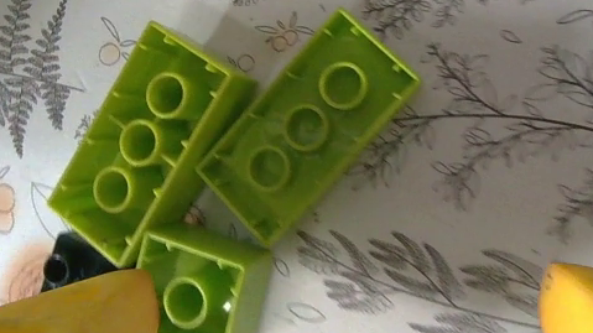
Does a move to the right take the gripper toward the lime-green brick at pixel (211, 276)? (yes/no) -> No.
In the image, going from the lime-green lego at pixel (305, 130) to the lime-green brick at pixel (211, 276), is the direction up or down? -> down
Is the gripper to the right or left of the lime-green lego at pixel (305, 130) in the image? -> right
